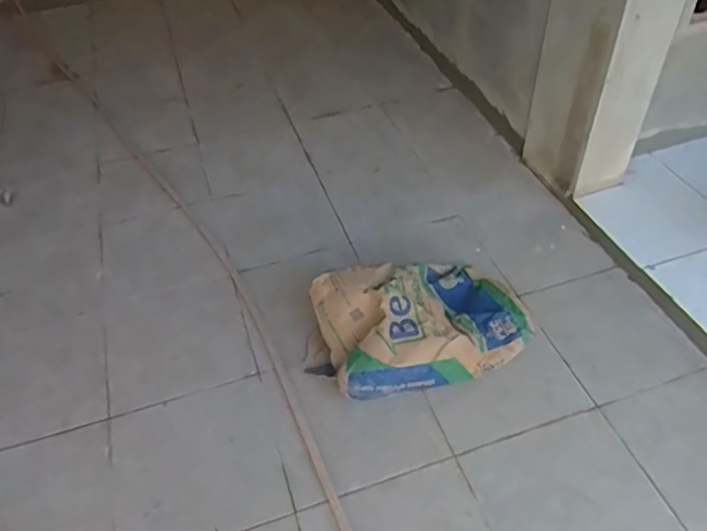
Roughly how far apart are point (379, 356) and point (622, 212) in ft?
3.357

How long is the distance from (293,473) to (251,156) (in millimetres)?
1372

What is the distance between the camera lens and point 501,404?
1436mm

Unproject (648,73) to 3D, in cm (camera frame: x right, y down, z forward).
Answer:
(86.8, -56.4, 170.2)

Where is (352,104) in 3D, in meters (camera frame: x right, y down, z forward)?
(-0.006, -0.689, 2.489)

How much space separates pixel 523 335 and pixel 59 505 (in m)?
1.216

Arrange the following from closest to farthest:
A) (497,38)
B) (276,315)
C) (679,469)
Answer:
(679,469), (276,315), (497,38)

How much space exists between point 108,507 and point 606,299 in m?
1.440

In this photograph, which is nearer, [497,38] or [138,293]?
[138,293]

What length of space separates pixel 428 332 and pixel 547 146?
0.981 meters

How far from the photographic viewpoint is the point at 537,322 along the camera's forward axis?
1.595 m

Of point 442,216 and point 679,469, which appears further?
point 442,216

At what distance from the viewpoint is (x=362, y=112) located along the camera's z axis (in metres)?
2.439

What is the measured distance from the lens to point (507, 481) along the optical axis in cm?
133.5

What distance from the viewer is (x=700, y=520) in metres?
1.266

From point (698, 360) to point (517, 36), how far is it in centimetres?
134.4

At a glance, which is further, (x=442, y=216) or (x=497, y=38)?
(x=497, y=38)

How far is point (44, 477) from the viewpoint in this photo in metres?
1.415

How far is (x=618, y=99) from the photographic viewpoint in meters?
1.727

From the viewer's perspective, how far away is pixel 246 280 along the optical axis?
70.70 inches

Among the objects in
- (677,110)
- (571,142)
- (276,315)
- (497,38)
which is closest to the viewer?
(276,315)

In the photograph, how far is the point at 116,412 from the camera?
1514 millimetres

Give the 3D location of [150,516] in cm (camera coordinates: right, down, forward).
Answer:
(-46.4, 57.3, 132.4)
